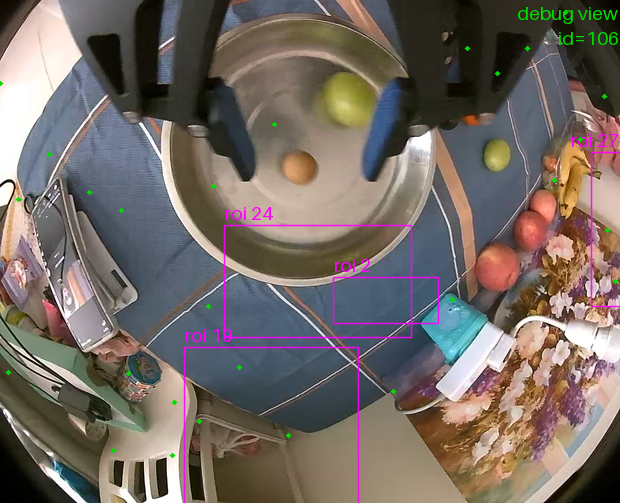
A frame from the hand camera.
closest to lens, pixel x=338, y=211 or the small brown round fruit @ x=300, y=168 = small brown round fruit @ x=300, y=168
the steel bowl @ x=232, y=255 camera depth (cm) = 18.0
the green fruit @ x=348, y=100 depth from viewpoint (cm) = 15.6
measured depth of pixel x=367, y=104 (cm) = 15.9
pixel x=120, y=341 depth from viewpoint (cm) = 19.9
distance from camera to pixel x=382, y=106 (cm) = 7.6
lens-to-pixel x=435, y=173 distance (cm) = 23.6
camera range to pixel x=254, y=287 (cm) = 22.7
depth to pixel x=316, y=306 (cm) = 25.3
